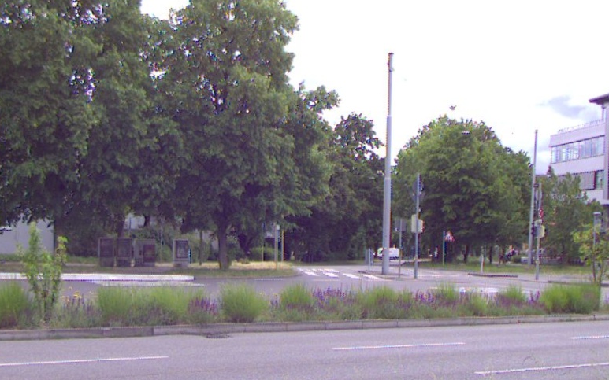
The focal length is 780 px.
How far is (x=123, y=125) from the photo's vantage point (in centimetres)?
3191

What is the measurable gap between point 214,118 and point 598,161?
168 ft

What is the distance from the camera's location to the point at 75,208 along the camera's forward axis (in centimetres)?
3382

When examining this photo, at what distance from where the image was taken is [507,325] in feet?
56.1

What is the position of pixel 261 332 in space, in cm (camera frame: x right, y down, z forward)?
(-80, 254, 1422)

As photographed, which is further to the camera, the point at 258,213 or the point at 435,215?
the point at 435,215

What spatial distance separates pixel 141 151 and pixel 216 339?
2101 centimetres

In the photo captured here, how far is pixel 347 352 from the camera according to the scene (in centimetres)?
1157

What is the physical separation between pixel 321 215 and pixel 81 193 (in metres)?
44.6

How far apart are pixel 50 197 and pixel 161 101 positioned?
245 inches

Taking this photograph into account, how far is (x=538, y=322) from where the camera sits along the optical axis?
18109 millimetres

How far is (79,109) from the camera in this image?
29.8 metres

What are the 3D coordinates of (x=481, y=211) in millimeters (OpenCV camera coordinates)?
(13500, 1695, 61600)

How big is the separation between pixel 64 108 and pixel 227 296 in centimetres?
1790

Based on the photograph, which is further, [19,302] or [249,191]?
[249,191]

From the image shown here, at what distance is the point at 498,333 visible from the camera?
50.4ft

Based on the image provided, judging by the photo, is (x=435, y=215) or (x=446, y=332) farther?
(x=435, y=215)

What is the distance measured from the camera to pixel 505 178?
6357cm

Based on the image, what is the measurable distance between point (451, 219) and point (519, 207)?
5639 mm

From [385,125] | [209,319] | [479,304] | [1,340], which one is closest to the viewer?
[1,340]

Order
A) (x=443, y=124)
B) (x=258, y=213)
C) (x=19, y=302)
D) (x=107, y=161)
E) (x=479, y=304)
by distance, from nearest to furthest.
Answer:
(x=19, y=302) < (x=479, y=304) < (x=107, y=161) < (x=258, y=213) < (x=443, y=124)

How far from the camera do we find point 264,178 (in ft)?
120

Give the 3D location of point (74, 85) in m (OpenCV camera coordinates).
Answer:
(-9.74, -4.26, 32.38)
